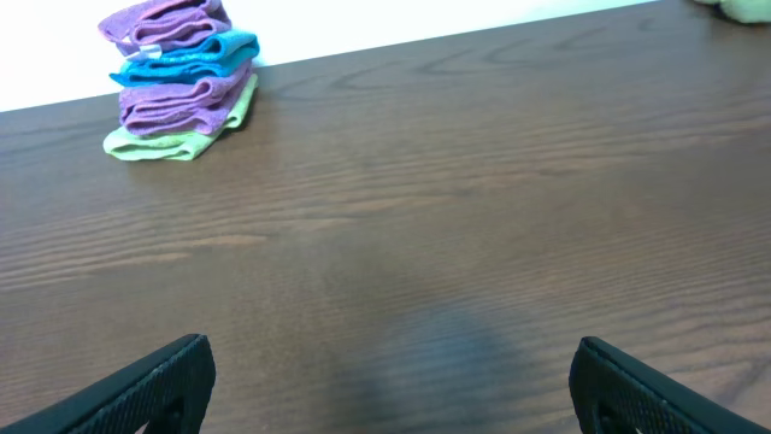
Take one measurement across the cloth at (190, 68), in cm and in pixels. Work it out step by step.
Actual span ~ 13.4 cm
Edge pixels: (114, 79), (244, 61)
Span in the image = sqrt((244 - 114)**2 + (79 - 61)**2) = 131 px
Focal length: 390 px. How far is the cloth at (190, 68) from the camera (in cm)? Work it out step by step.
Depth = focal length * actual span / span in the image = 390 * 13.4 / 131 = 39.9 cm
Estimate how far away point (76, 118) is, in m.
0.50
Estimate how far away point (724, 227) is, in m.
0.29
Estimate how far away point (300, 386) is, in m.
0.23
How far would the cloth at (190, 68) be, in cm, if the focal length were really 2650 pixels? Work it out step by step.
Depth = focal length * actual span / span in the image = 2650 * 13.4 / 131 = 271.1 cm
